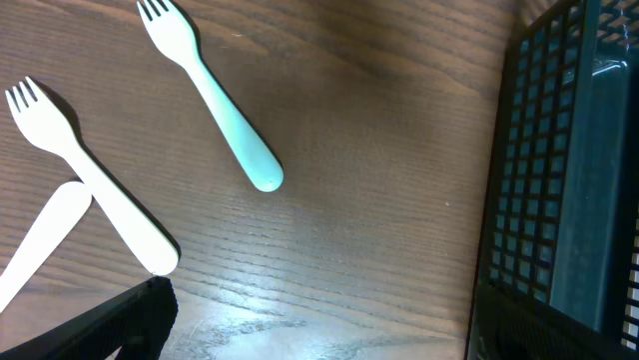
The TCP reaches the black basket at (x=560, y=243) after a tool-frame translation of 5 inches to the right, 1 inch down and 2 inches forward.
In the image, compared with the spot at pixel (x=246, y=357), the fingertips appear higher.
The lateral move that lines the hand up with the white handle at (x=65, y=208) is 7 inches to the left.
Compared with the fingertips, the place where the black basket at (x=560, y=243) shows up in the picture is higher.
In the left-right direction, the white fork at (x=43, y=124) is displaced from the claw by 7 inches to the left.
